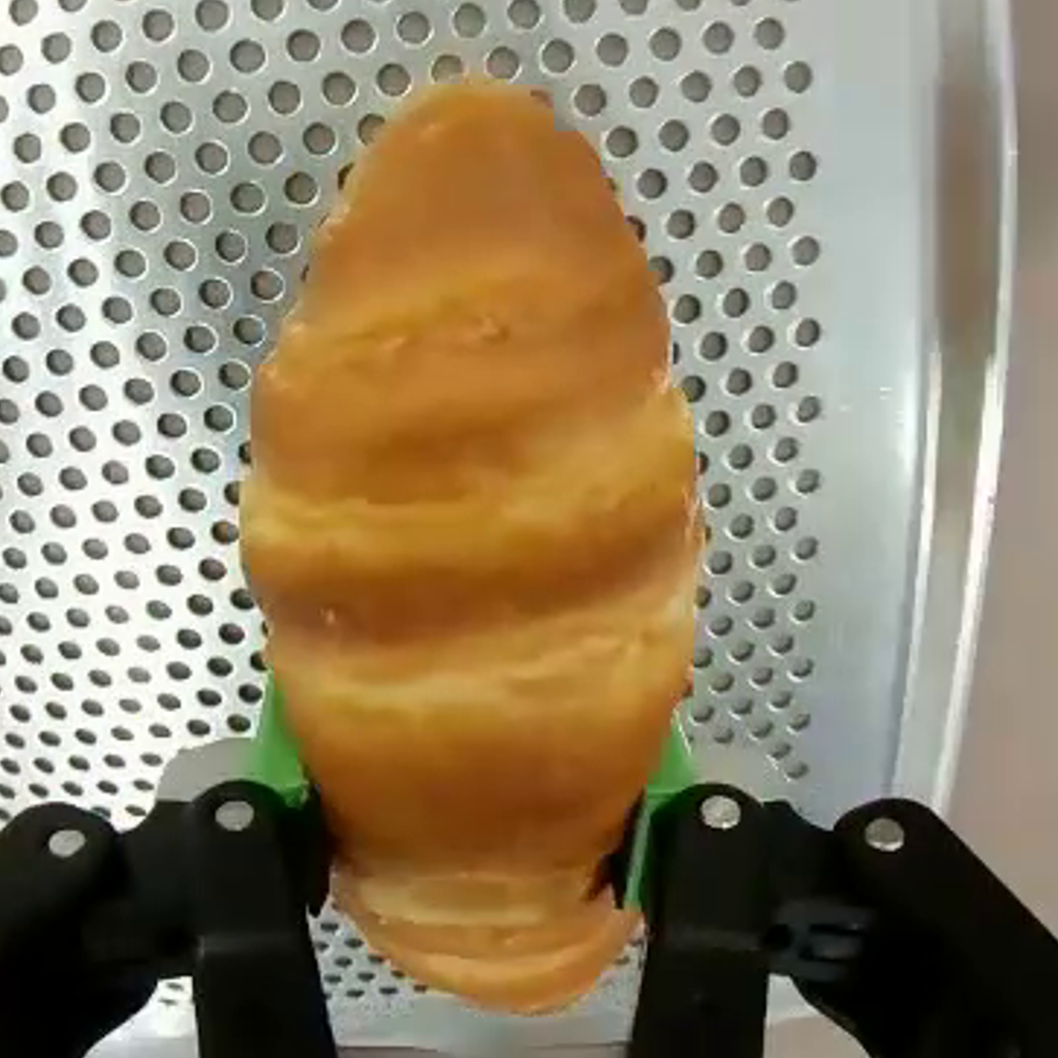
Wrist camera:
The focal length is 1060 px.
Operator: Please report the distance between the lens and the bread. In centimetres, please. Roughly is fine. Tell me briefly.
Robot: 10 centimetres, roughly.
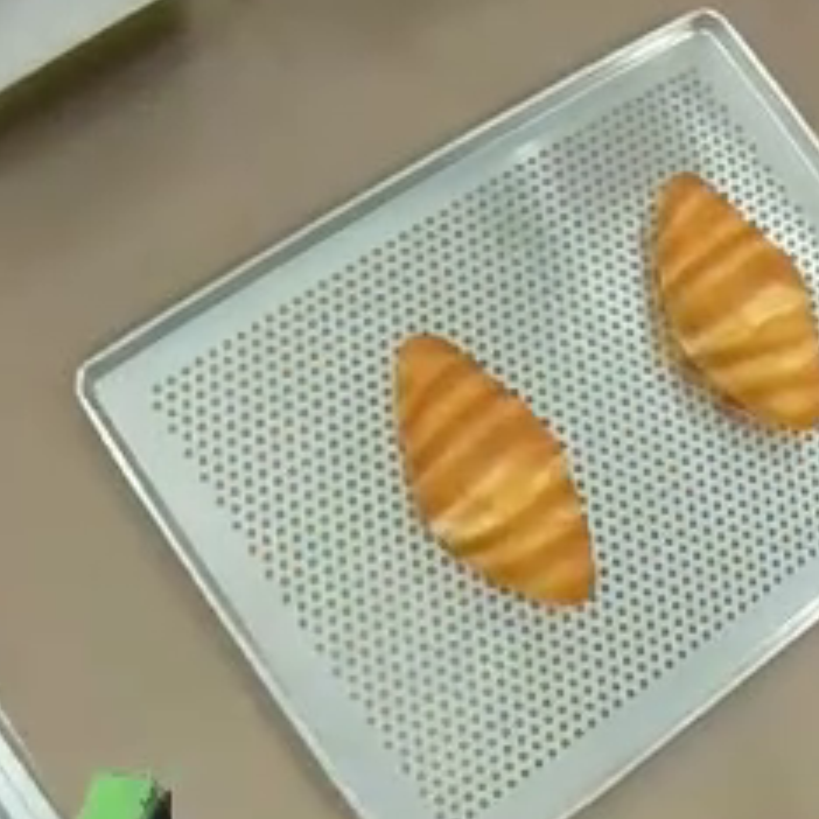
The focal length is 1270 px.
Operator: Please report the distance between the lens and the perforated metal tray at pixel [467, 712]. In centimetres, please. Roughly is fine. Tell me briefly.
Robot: 60 centimetres, roughly.
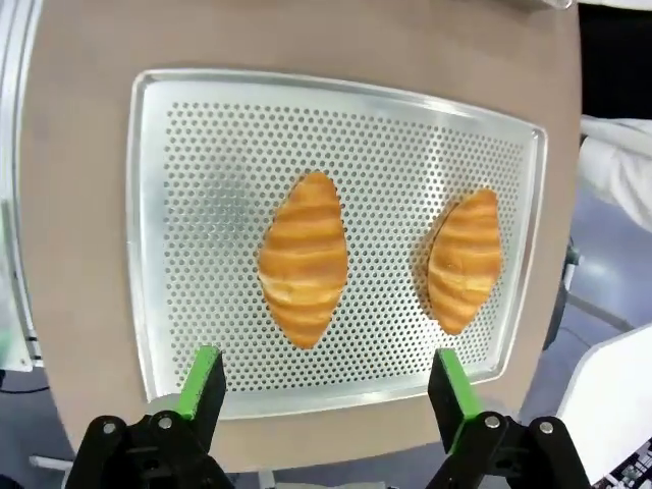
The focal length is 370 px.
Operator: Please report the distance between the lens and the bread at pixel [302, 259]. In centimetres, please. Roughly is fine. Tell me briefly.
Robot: 27 centimetres, roughly.
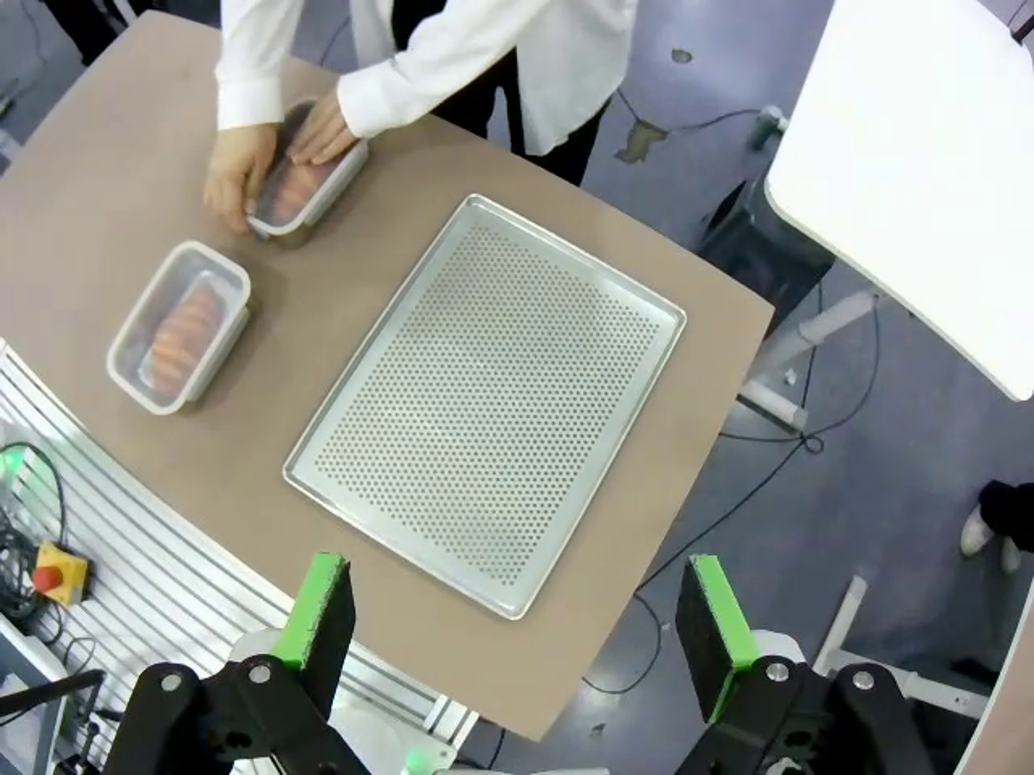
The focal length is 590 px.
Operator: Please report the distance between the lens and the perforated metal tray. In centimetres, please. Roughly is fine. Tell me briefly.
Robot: 64 centimetres, roughly.
